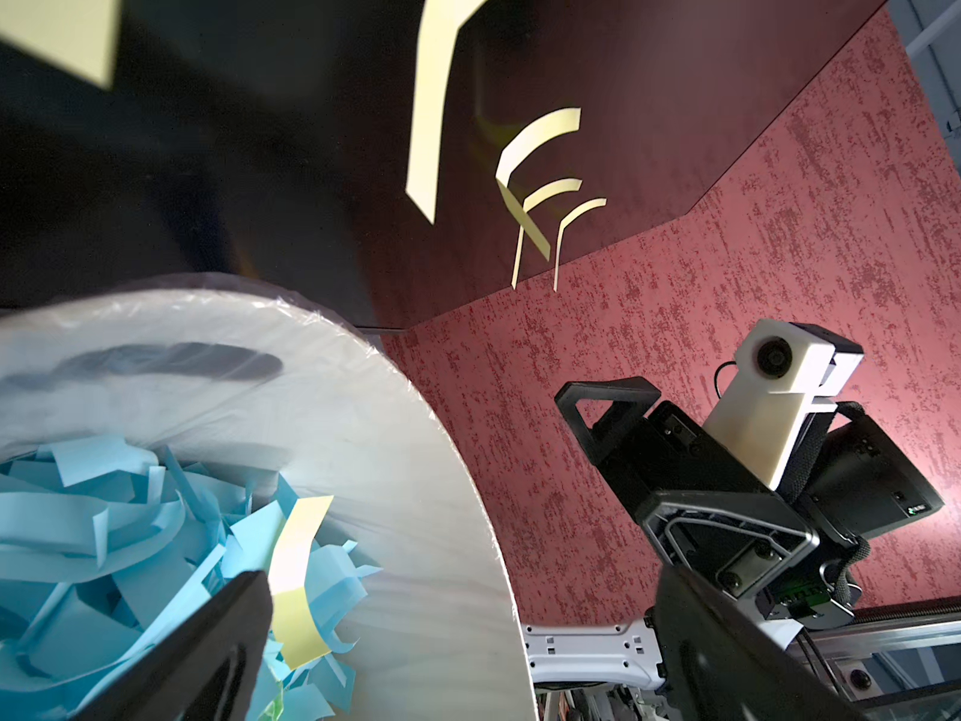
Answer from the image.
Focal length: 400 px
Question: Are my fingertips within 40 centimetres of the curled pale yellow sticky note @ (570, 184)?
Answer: Yep.

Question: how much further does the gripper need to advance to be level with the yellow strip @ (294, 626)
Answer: Still 47 millimetres.

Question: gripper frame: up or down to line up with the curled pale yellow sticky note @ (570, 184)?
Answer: Shift up.

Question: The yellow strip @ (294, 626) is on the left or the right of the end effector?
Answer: It's left for the yellow strip @ (294, 626).

